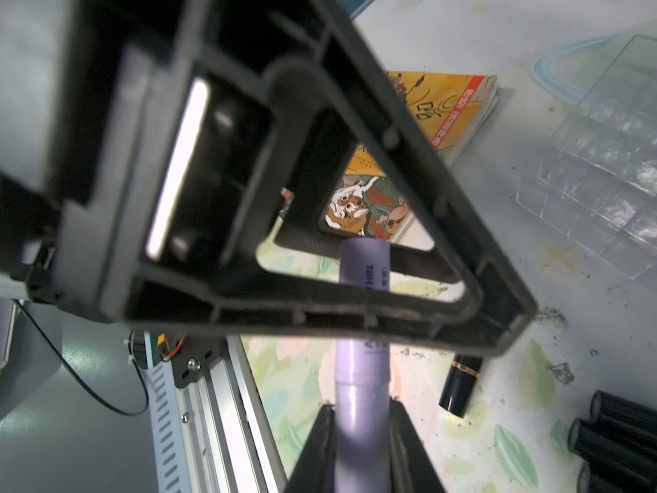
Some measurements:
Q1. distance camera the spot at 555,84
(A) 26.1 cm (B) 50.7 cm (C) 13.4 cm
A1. A

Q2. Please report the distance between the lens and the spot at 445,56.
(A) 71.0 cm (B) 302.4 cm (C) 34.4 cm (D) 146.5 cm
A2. C

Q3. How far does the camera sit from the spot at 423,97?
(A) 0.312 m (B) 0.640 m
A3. A

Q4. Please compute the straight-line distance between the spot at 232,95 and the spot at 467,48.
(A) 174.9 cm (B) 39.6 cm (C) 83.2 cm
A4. B

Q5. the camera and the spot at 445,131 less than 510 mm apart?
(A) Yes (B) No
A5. A

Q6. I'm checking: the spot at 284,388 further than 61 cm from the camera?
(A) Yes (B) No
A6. B

